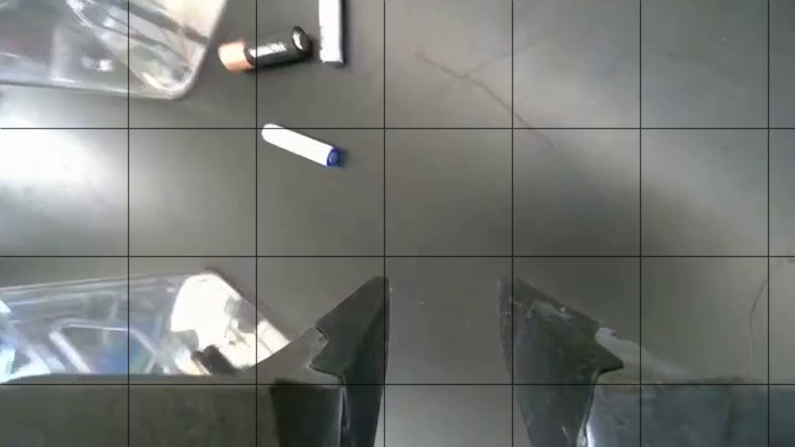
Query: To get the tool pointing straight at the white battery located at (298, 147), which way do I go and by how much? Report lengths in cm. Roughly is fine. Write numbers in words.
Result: left: six centimetres; up: two centimetres
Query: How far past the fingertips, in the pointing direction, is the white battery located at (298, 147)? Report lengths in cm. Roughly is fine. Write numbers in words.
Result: eleven centimetres
